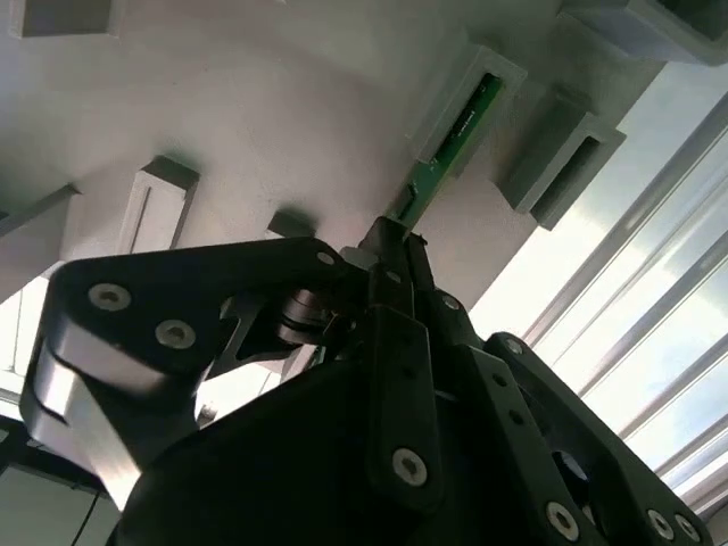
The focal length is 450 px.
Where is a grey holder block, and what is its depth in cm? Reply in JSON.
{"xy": [572, 145], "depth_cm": 13.2}
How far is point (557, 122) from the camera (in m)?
0.140
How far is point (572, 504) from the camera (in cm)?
7.1
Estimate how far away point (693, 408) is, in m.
0.223
